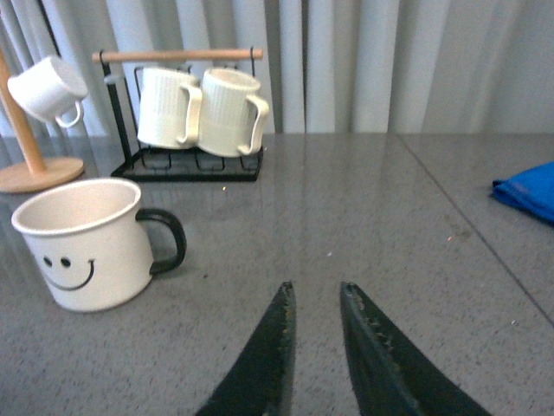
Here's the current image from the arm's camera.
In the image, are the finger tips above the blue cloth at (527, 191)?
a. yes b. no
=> b. no
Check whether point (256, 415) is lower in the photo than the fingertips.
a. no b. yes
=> b. yes
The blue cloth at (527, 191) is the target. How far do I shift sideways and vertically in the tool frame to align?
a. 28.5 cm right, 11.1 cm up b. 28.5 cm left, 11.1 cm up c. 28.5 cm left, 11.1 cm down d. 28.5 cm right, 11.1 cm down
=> d. 28.5 cm right, 11.1 cm down
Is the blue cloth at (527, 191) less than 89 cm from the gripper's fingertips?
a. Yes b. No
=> a. Yes
